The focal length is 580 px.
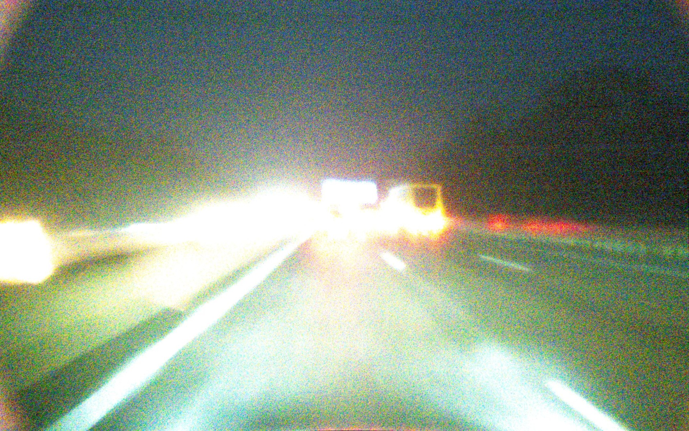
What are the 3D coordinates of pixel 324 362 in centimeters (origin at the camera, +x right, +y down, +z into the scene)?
(-27, 152, 615)

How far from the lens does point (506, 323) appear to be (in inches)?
324

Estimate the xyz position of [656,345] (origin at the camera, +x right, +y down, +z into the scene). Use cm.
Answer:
(368, 153, 696)

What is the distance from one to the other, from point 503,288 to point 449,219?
35896 mm

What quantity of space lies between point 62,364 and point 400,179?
4294 cm

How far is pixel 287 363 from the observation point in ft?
19.7

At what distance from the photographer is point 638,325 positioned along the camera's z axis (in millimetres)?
8128

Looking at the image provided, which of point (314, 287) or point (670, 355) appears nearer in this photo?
point (670, 355)

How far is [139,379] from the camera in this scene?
531 cm

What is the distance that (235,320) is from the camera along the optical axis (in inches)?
331

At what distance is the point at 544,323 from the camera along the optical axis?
27.1 ft

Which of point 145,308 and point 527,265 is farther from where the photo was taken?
point 527,265

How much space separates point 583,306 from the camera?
383 inches

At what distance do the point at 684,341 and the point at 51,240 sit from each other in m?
32.1

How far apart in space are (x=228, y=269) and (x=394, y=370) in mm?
9890

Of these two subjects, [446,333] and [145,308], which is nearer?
[446,333]

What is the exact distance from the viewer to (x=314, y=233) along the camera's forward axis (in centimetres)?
2865

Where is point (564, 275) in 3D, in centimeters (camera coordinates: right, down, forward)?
(564, 159, 1527)

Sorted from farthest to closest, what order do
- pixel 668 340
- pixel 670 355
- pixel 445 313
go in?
pixel 445 313, pixel 668 340, pixel 670 355

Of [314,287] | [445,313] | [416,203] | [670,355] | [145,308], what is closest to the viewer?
[670,355]

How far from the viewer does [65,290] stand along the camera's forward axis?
618cm

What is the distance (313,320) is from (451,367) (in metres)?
2.80

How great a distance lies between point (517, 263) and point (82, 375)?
1516 centimetres
